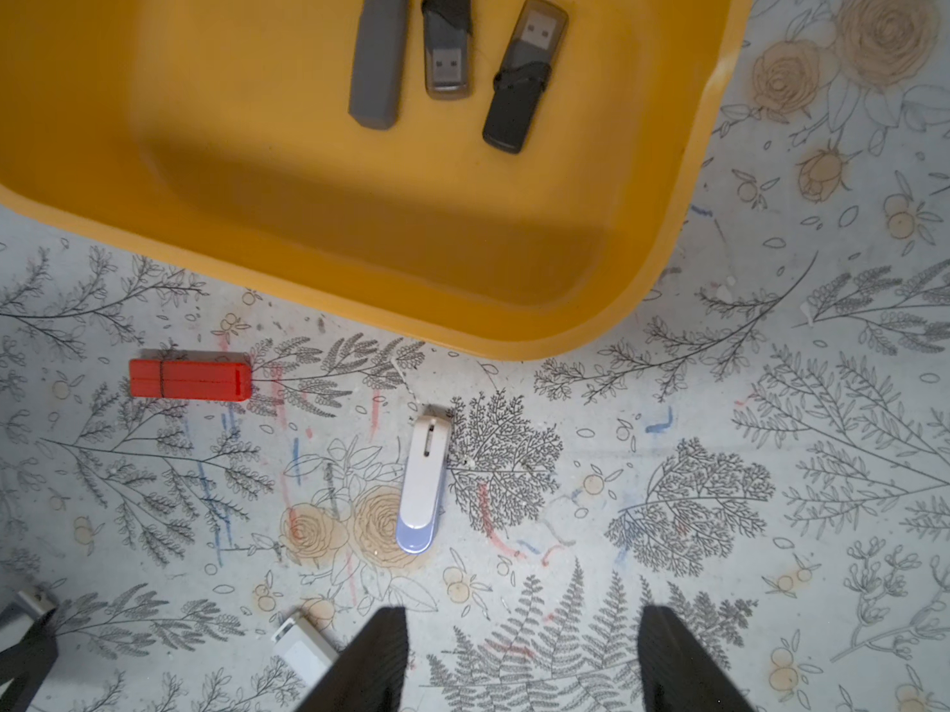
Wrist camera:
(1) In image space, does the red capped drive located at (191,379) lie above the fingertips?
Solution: Yes.
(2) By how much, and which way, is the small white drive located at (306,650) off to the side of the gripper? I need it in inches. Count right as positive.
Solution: -4.2
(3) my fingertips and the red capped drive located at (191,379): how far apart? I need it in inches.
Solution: 7.7
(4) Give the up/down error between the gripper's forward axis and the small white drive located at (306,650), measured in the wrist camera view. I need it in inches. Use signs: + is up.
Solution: -4.4
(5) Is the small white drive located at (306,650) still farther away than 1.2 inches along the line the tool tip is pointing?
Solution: Yes.
